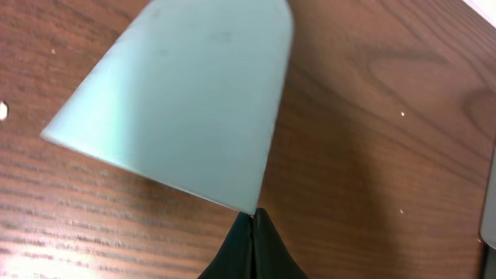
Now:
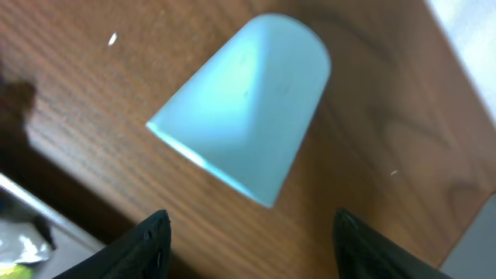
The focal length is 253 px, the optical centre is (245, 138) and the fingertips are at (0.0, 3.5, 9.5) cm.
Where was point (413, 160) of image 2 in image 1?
[416, 91]
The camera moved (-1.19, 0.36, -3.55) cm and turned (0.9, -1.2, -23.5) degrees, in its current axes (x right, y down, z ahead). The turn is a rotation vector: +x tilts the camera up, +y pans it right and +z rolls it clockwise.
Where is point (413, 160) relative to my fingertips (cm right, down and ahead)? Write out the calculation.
In image 1: (416, 91)
Lens distortion: small
Corrected for the turn = (416, 91) rotated by (-0.9, 1.2, 23.5) degrees = (427, 168)
Disparity in x = 427 - 413 = 14 px
Pixels from centre = 427 - 245 = 182 px
Depth = (focal length · move right - pixels from centre · move ahead) / disparity = (253 · (-1.19) - 182 · (-3.55)) / 14 = (-301.07 - (-646.1)) / 14 = 345.03 / 14 = 24.6 cm
Right of the camera ≈ 16.5 cm
Down from the camera ≈ 2.2 cm
From the fingertips = (right, down, depth) - fingertips = (16.5, 2.2, 24.6) - (0.0, 3.5, 9.5) = (16.5, -1.3, 15.1) cm
Is that point where the fingertips would close? no
